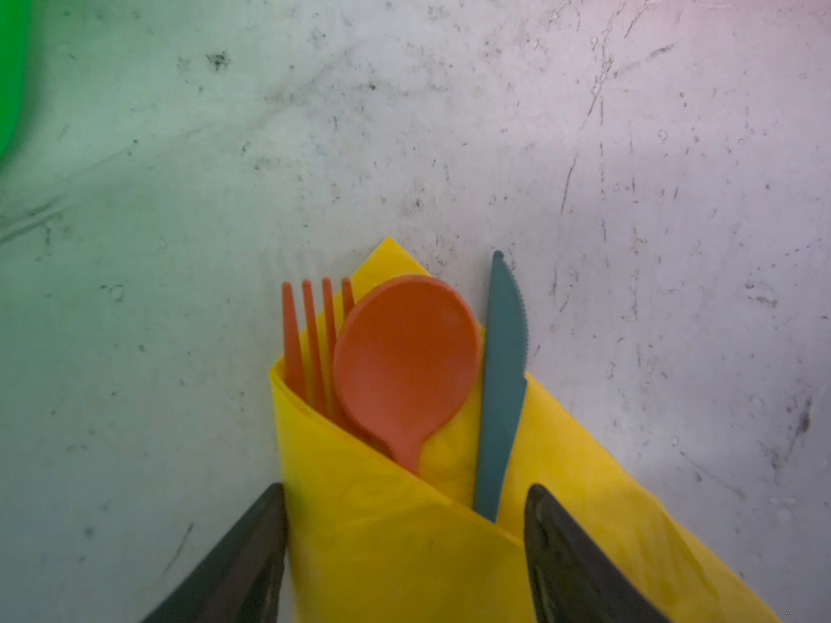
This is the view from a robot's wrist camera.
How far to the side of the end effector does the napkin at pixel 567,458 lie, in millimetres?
Right by 50 mm

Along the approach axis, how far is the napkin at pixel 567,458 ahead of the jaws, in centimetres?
1.5 cm

